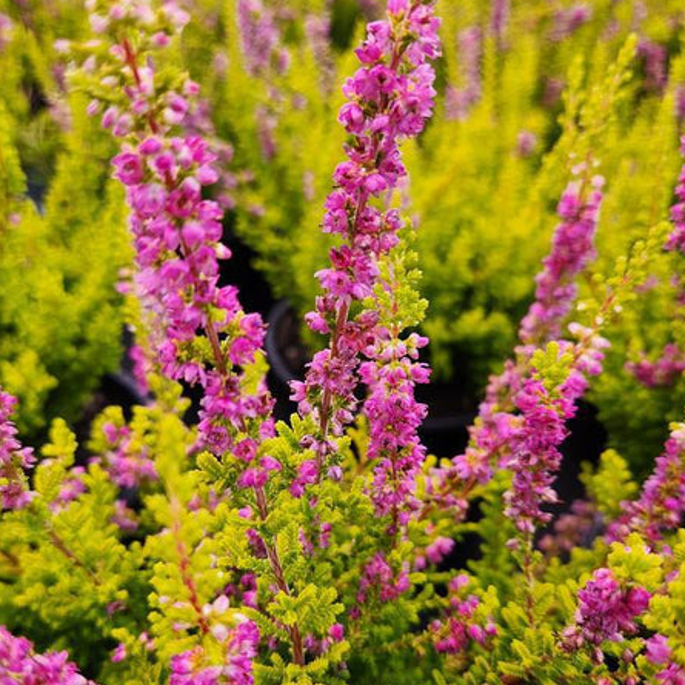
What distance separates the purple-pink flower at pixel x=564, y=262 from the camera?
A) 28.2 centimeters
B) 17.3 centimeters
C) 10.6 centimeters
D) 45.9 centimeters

A) 28.2 centimeters

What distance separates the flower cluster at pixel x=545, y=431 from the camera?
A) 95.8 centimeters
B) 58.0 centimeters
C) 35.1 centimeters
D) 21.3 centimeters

D) 21.3 centimeters

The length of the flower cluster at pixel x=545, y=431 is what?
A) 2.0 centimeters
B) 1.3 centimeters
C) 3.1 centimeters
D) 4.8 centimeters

D) 4.8 centimeters

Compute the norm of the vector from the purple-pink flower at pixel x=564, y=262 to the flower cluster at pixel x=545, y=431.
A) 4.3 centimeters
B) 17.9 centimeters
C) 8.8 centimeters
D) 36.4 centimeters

C) 8.8 centimeters

